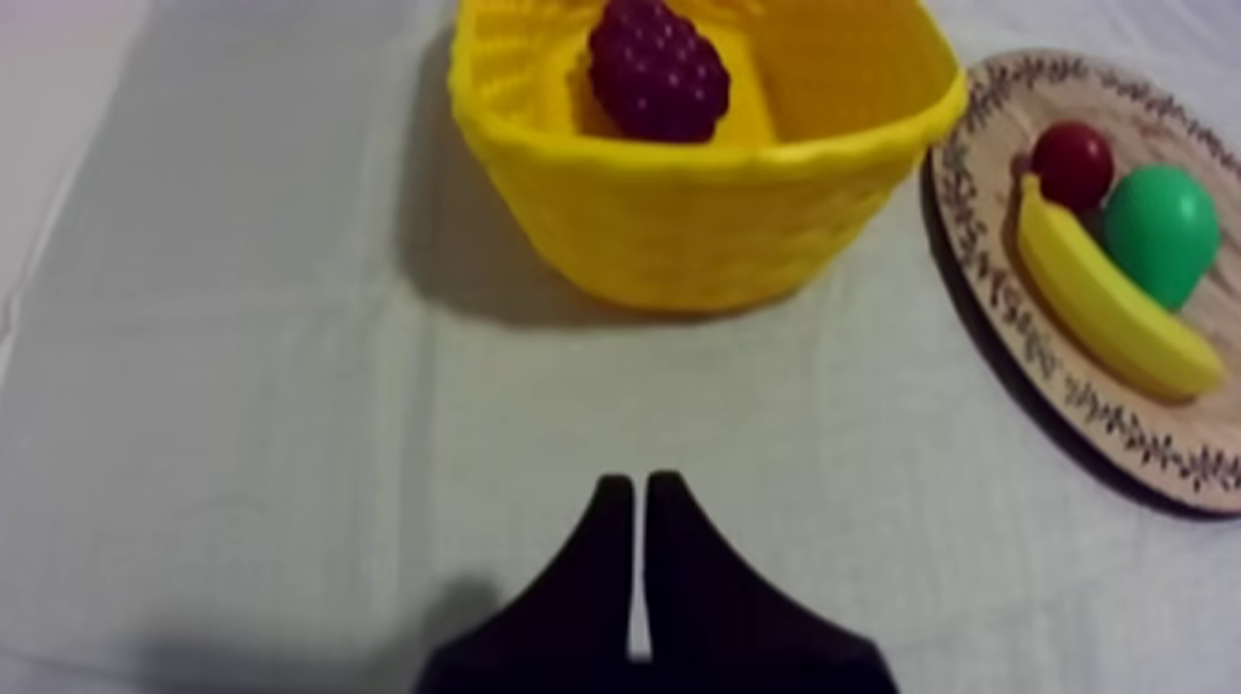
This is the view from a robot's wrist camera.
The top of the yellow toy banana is 0.039 meters above the table.
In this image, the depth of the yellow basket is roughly 0.335 meters.
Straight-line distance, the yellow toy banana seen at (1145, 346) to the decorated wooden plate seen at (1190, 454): 0.066 meters.
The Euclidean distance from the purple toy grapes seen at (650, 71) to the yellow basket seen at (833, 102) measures 0.096 meters.
